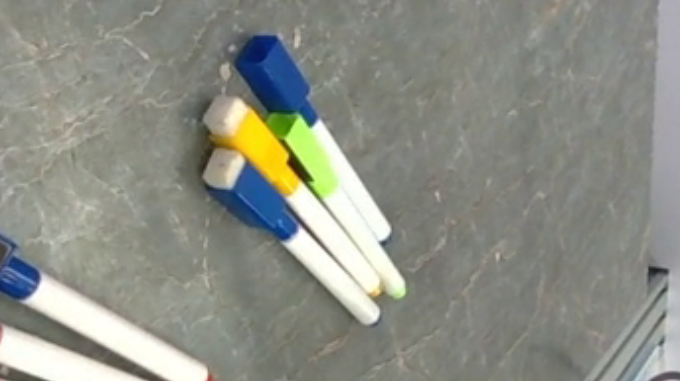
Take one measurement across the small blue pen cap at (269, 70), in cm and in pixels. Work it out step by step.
Real size ≈ 3.3 cm
Edge pixels: (249, 41), (308, 125)
Apparent size = sqrt((308 - 249)^2 + (125 - 41)^2) = 103 px
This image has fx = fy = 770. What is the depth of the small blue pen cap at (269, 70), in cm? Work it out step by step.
Depth = focal length * real size / apparent size = 770 * 3.3 / 103 = 24.7 cm
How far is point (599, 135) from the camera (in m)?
0.549
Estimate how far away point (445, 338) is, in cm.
39.4
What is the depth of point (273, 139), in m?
0.246
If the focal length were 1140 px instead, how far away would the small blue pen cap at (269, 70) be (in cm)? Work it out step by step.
Depth = focal length * real size / apparent size = 1140 * 3.3 / 103 = 36.5 cm
